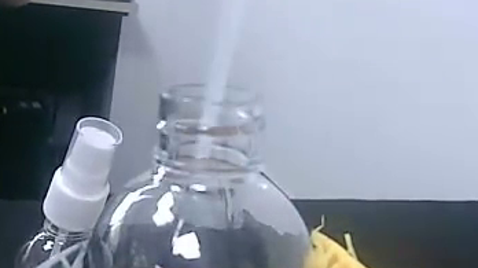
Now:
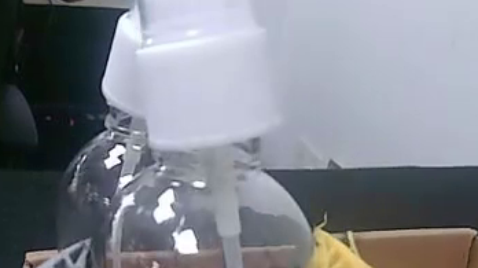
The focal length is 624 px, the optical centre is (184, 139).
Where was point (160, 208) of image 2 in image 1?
moved
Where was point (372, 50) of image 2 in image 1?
[284, 58]
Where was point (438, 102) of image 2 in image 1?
[336, 111]
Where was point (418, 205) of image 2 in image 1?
hidden
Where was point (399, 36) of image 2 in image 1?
[306, 49]
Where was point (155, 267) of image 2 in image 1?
moved
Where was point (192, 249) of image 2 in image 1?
moved
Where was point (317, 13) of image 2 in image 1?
[239, 18]
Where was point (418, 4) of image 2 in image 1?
[323, 23]
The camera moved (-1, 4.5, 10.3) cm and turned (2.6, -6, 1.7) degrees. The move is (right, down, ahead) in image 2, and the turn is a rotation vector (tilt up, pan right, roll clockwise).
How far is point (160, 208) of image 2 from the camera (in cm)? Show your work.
Match in image 1: it moved, so can't triangulate
Depth ≈ 10.9 cm
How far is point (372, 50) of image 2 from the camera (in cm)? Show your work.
Match in image 1: (284, 58)
Lens distortion: small
With the camera's turn undone = (284, 58) rotated by (-2.6, 6, -1.7) degrees = (350, 81)
Disparity in y = 81 - 50 = 31 px
Pixels from centre = 81 - 139 = -58 px
Depth = (focal length × move down - pixels from centre × move ahead) / disparity = (624 × 4.5 - (-58) × 10.3) / 31 = (2808 - (-597.4)) / 31 = 3405.4 / 31 = 109.9 cm
